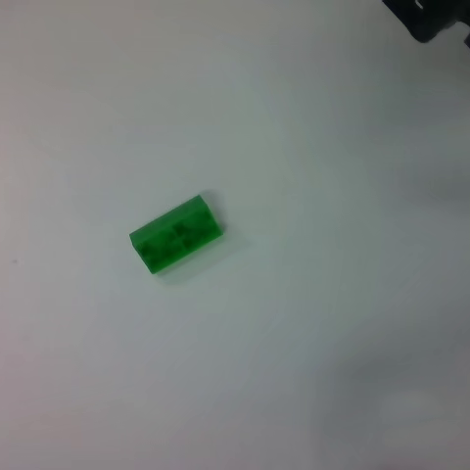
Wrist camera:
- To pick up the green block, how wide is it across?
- approx. 0.018m
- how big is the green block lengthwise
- approx. 0.030m
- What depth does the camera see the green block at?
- approx. 0.221m
